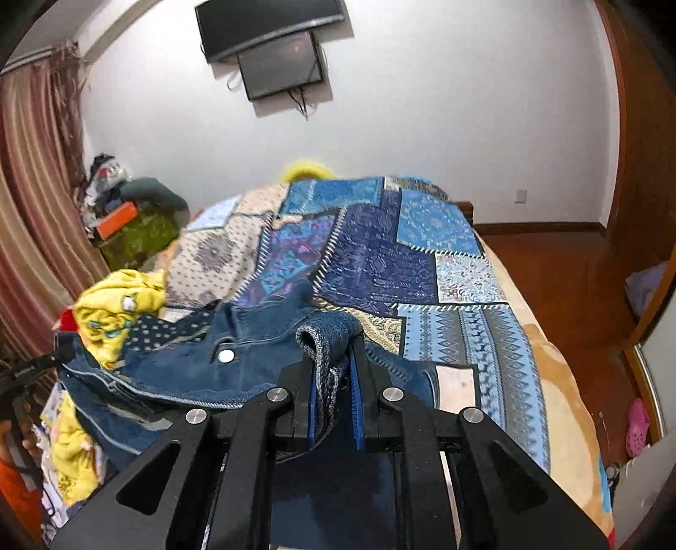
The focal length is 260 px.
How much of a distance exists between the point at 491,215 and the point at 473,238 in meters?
1.07

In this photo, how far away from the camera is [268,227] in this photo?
0.59 m

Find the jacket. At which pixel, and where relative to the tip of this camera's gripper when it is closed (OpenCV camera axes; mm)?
(202, 368), offset (-171, 82, 174)

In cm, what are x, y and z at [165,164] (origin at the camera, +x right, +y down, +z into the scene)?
(-107.3, -74.3, 132.9)

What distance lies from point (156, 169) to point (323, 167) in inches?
44.76

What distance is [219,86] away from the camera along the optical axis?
102.6cm

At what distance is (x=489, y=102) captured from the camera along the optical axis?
91.8 centimetres

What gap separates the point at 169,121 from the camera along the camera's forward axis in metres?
1.14

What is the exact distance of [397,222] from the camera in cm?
53.2

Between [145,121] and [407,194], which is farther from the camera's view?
[145,121]

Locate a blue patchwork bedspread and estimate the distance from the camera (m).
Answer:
(422, 262), 0.475 m

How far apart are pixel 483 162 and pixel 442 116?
1.116 ft

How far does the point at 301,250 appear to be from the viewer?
0.50 meters

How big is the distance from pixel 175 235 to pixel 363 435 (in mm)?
1922

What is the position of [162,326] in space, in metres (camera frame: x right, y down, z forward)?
(-0.348, 0.098, 0.453)

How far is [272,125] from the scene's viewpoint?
1177 millimetres

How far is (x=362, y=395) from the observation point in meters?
0.08

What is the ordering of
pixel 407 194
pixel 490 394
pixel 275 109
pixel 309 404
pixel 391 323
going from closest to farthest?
pixel 309 404 → pixel 490 394 → pixel 391 323 → pixel 407 194 → pixel 275 109

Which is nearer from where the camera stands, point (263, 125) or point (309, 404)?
point (309, 404)
